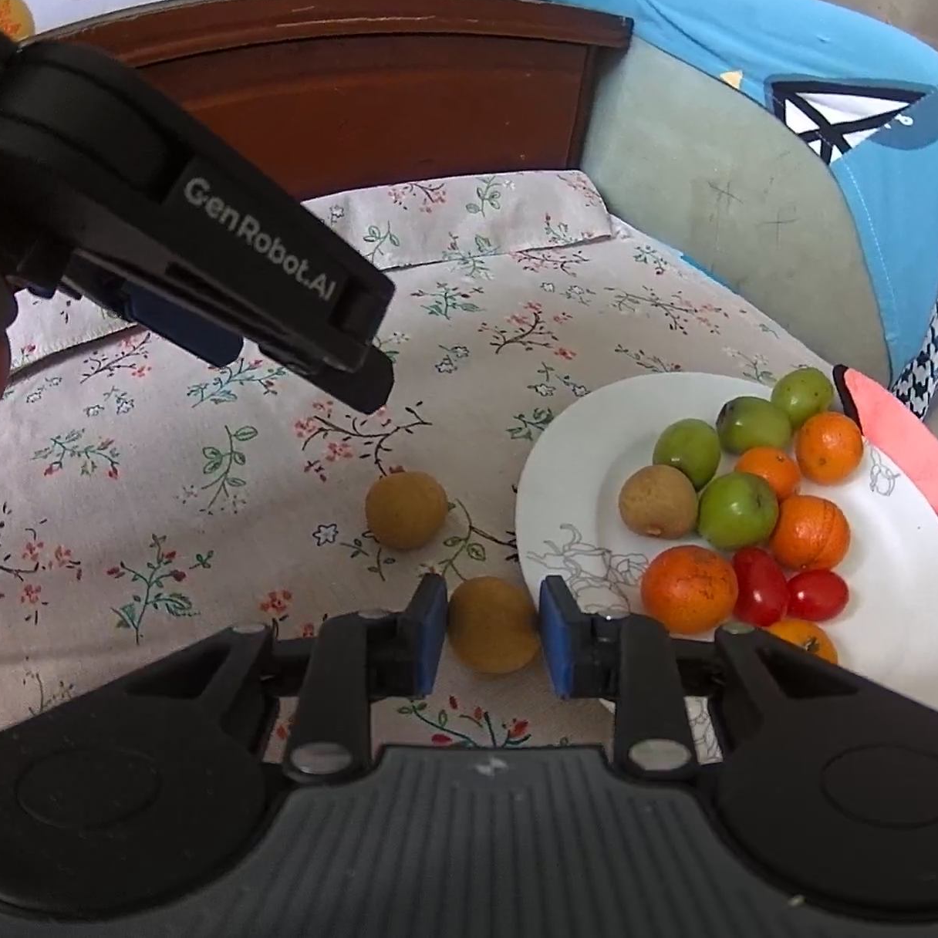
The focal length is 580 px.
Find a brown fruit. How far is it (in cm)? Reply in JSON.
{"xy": [405, 504], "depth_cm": 19.0}
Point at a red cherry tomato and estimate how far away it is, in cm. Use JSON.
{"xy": [816, 591], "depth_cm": 17.7}
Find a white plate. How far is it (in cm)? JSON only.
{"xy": [902, 633], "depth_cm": 17.7}
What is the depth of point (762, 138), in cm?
31.9
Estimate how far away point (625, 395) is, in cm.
25.7
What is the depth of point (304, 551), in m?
0.194
